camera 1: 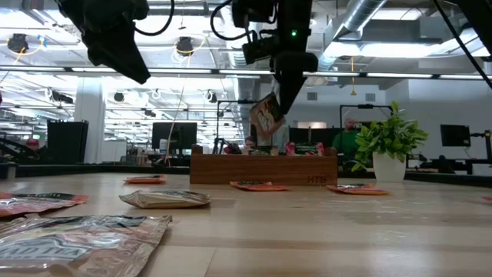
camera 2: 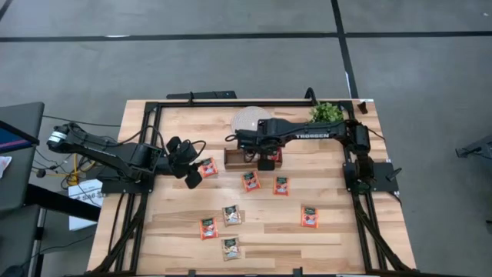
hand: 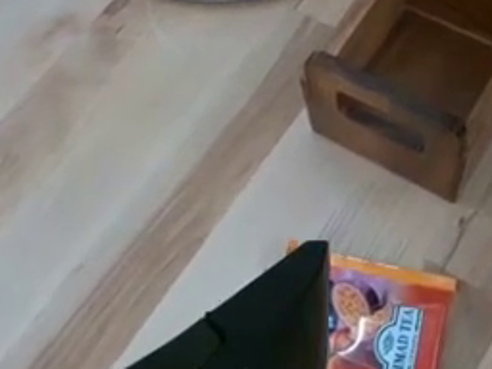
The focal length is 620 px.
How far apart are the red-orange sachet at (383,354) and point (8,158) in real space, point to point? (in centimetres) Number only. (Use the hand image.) 20.6
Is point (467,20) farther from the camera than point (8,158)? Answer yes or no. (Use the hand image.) no
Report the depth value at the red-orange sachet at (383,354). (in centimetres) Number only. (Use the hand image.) 25.0
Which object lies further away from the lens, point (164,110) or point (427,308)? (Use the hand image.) point (164,110)
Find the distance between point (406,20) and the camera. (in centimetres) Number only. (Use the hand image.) 30.1
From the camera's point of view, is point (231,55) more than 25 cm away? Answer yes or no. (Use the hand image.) yes
